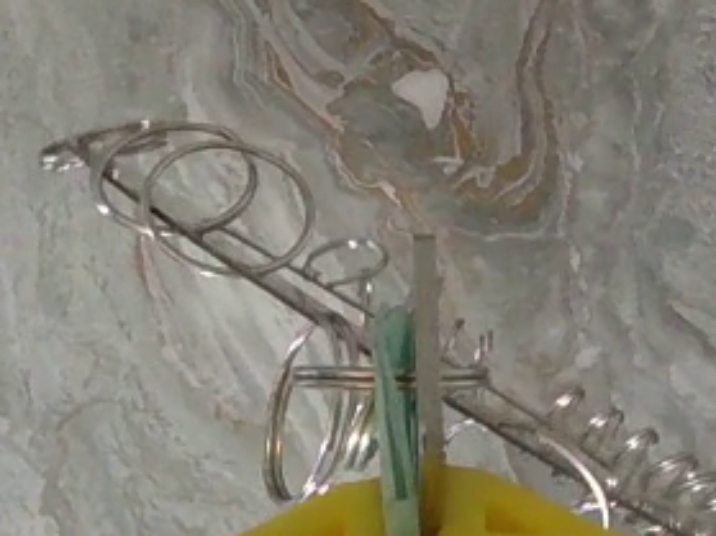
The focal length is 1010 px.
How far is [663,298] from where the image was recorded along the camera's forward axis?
32.5cm

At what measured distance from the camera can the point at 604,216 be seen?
0.331 metres

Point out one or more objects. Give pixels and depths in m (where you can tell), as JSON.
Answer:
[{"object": "small mint-green key", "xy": [396, 419], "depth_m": 0.080}, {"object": "keyring", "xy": [345, 283]}]

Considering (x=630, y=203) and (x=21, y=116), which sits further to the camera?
(x=21, y=116)

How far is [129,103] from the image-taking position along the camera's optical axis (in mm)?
355

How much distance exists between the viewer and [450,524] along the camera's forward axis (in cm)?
8.4

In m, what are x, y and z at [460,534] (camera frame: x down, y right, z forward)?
(0.021, 0.008, 0.082)

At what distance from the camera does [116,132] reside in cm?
35.2

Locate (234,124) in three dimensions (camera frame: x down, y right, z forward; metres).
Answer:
(-0.051, -0.043, 0.350)

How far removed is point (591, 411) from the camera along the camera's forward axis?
0.320 meters

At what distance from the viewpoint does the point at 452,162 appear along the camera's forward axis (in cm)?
34.0

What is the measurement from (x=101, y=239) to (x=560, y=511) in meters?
0.282

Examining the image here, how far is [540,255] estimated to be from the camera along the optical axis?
33.1 centimetres

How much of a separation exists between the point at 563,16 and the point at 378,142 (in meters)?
0.080

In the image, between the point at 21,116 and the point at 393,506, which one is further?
the point at 21,116

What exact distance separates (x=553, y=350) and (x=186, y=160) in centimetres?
14.0

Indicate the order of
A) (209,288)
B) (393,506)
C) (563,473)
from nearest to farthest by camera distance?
(393,506), (563,473), (209,288)

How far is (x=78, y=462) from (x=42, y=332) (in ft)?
0.147
